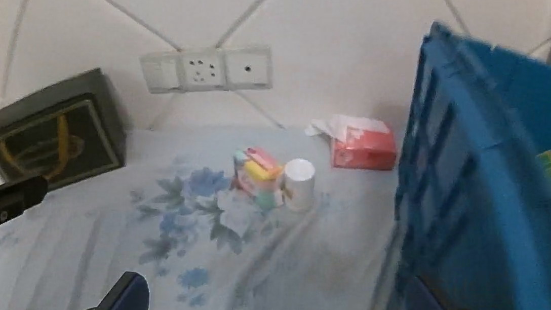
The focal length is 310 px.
Is the strip of image to the left of the blue crate at pixel 486,192 narrower than the strip to its right?
1. no 2. yes
1.
Would someone who claims the blue crate at pixel 486,192 lies left of the image centre be mistaken?
1. yes 2. no
1.
With pixel x increasing to the right, is the red tissue box at pixel 362,144's x-coordinate minus the image centre's x negative or positive?
1. positive 2. negative
1.
